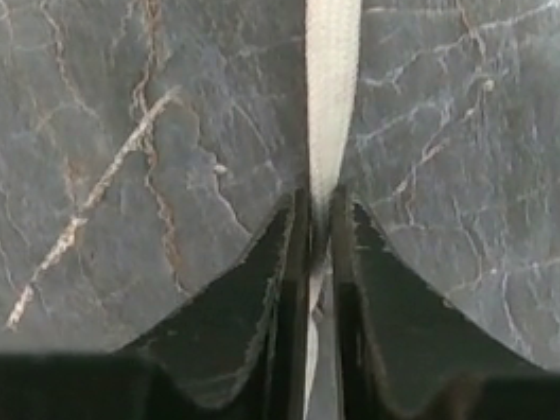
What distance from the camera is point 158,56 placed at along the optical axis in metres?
0.15

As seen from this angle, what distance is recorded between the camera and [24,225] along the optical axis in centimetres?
16.9

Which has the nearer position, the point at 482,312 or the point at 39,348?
the point at 482,312

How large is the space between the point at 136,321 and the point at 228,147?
0.149 ft

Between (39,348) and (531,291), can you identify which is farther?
(39,348)

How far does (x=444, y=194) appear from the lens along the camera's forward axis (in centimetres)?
14.9

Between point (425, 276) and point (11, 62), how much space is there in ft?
0.28

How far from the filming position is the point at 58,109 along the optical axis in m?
0.16

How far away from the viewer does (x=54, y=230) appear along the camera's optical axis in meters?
0.17

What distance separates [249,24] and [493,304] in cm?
6.9

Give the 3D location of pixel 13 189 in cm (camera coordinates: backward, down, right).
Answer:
(-16.6, -0.4, -5.2)

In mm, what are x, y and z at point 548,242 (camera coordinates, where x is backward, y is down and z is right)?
(-149, 6, 49)

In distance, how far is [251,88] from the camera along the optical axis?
146 mm

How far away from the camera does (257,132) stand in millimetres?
150

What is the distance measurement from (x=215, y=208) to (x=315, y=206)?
19 millimetres

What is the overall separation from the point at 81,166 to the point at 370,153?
55 mm

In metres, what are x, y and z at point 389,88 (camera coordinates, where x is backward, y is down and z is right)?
(-0.141, -0.021, 0.019)

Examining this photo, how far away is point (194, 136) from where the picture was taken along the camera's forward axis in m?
0.15

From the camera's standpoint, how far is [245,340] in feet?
0.28
